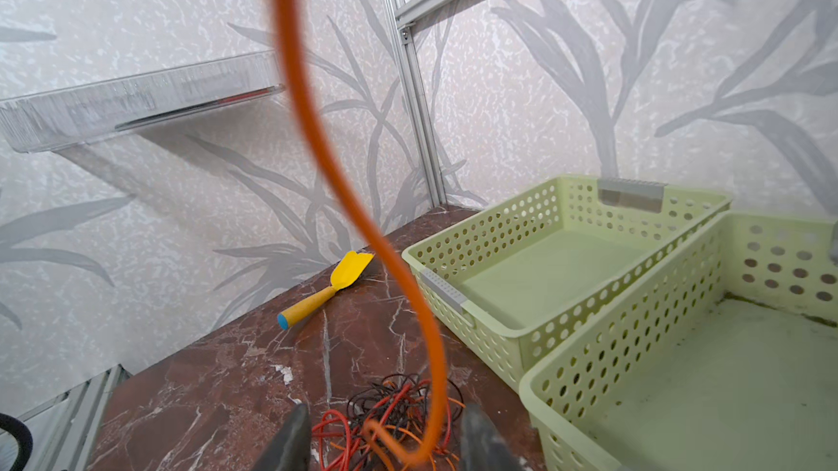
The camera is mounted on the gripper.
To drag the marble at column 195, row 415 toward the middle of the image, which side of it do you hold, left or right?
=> right
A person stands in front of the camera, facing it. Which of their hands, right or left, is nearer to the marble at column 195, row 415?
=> right
